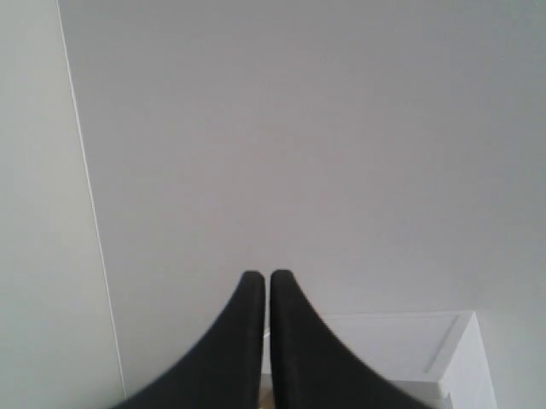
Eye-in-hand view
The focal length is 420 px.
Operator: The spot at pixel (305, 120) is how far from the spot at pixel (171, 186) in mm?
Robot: 353 mm.
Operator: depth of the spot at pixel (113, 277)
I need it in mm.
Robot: 1070 mm.
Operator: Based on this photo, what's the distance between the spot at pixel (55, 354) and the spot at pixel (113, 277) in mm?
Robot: 206 mm.
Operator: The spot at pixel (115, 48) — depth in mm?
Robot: 952 mm.
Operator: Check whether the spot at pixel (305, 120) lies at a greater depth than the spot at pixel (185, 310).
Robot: Nope.
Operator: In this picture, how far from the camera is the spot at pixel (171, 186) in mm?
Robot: 928 mm.
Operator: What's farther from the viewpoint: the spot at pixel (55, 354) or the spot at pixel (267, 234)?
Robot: The spot at pixel (55, 354).
